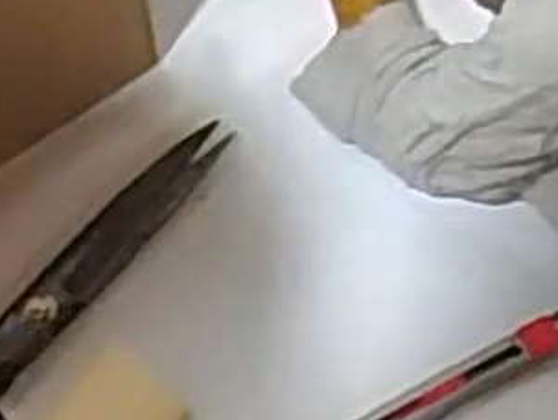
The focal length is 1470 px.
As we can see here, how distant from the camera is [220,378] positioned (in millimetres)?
602

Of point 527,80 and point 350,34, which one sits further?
point 350,34

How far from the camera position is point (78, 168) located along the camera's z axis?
2.164 ft

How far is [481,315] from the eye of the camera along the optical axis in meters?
0.609

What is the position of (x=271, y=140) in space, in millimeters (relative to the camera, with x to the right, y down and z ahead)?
(-3, -31, 660)

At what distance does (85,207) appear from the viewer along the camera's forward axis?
64.4 cm

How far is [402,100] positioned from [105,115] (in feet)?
0.464

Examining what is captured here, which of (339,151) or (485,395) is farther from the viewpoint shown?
(339,151)

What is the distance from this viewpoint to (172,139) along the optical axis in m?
0.664

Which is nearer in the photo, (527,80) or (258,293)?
(527,80)

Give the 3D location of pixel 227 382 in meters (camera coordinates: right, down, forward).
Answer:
(-0.020, 0.069, 0.600)

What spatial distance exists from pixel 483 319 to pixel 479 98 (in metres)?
0.096

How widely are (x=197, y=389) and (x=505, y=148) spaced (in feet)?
0.512

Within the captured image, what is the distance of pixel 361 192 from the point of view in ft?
2.120

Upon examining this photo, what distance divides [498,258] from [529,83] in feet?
0.322

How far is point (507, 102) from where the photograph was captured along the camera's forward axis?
1.852 feet

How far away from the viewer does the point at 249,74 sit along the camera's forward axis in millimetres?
673

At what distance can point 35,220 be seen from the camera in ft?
2.101

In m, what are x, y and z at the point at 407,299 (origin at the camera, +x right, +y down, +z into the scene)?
(0.054, 0.037, 0.616)

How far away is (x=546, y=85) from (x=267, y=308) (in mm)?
152
